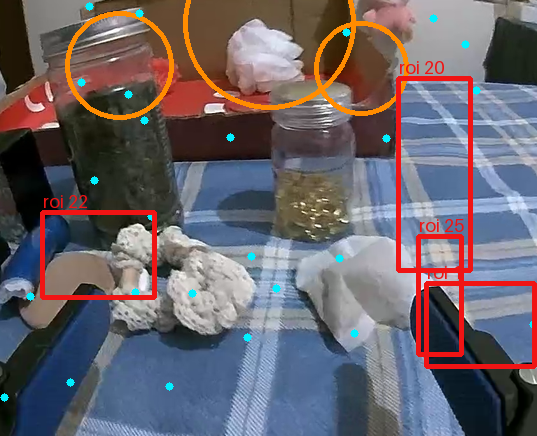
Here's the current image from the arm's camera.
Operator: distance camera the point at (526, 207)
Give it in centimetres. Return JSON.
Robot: {"value_cm": 21.2}
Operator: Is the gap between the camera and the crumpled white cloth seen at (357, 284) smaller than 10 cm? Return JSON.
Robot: {"value": false}
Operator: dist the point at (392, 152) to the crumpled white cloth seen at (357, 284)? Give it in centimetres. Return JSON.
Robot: {"value_cm": 16.1}
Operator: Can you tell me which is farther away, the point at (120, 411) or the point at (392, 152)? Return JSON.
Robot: {"value": "point at (392, 152)"}
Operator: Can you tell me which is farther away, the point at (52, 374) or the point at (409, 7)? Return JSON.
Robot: {"value": "point at (409, 7)"}
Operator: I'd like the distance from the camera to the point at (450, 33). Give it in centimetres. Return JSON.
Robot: {"value_cm": 116.8}
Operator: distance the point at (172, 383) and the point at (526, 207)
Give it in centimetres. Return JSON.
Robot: {"value_cm": 22.3}
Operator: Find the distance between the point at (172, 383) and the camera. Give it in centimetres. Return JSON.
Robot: {"value_cm": 14.0}
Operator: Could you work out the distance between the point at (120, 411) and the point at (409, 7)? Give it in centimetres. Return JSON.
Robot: {"value_cm": 138.9}
